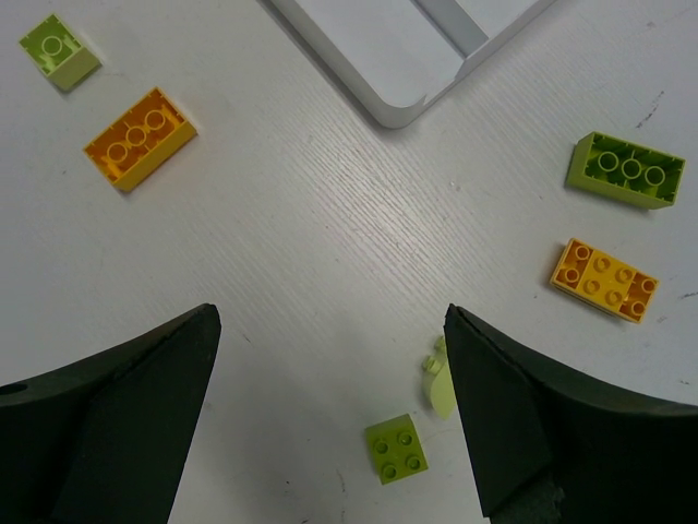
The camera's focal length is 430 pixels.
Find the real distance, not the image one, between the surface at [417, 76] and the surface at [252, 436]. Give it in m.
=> 0.270 m.
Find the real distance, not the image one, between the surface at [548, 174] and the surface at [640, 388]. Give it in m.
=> 0.160 m.
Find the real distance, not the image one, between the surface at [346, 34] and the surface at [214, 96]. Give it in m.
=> 0.102 m.
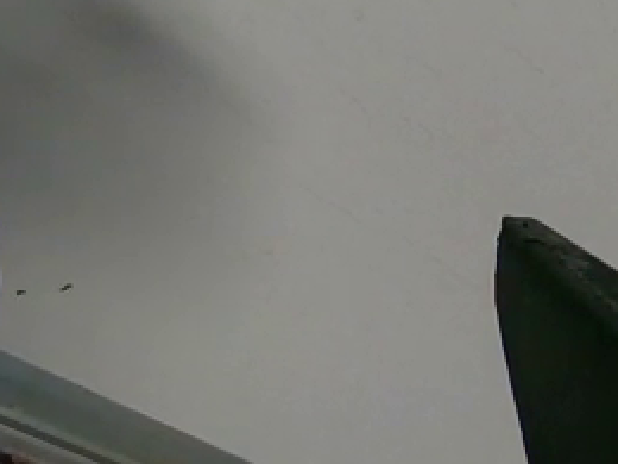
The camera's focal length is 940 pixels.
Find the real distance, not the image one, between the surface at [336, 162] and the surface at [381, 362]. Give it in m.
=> 0.082 m.
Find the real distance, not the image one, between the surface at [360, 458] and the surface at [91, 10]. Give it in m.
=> 0.192 m.
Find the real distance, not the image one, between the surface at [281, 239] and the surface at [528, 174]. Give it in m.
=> 0.078 m.
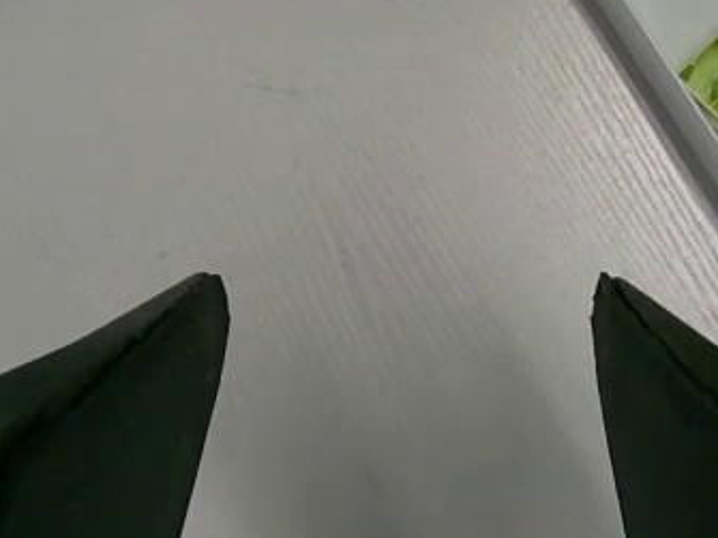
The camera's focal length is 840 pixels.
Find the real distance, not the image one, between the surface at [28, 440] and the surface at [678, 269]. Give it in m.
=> 0.240 m.
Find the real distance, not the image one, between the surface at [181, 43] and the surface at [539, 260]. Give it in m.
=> 0.163 m.
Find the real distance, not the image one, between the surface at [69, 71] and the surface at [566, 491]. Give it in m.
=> 0.250 m.
